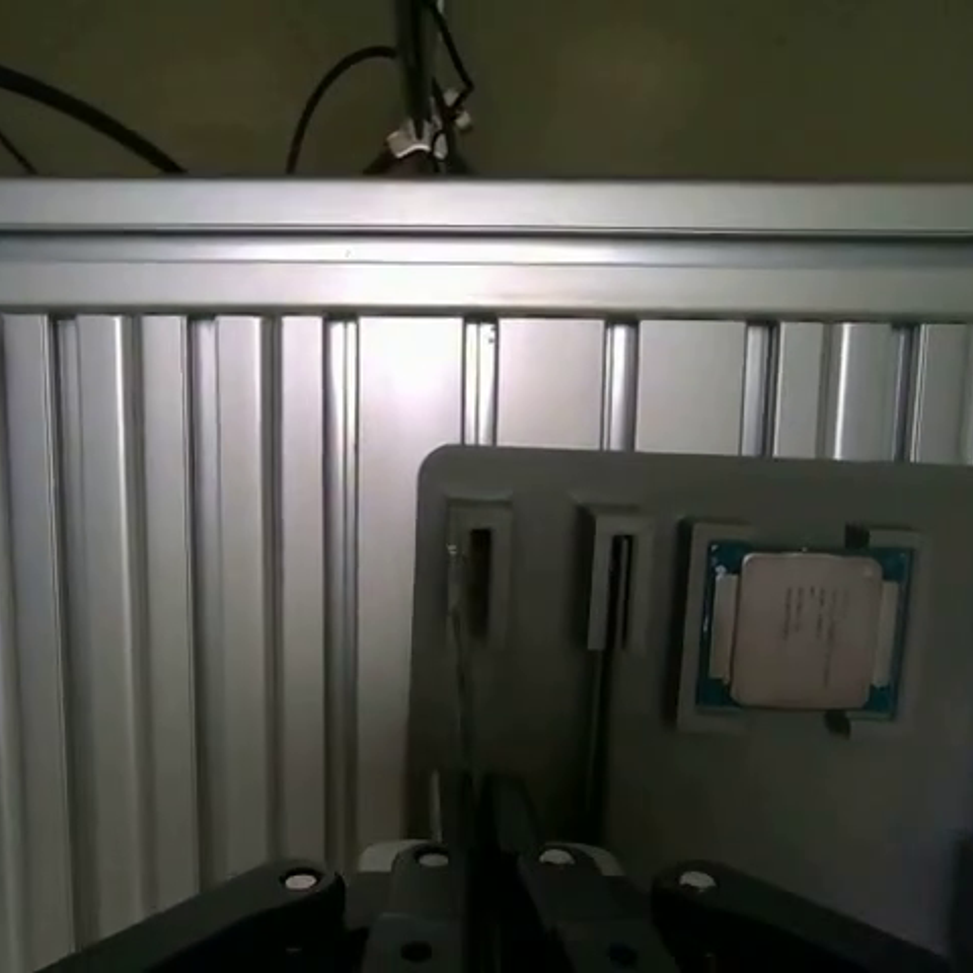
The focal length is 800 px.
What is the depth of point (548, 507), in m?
0.223
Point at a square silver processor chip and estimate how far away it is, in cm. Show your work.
Position in the image: (809, 607)
Edge pixels: (801, 707), (812, 554)
Span in pixels = sqrt((812 - 801)**2 + (707 - 554)**2) = 153 px
Real span ~ 4.1 cm
Distance from the camera = focal length * real span / span in pixels = 800 * 4.1 / 153 = 21.4 cm
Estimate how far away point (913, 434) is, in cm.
22.4
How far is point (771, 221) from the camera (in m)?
0.217
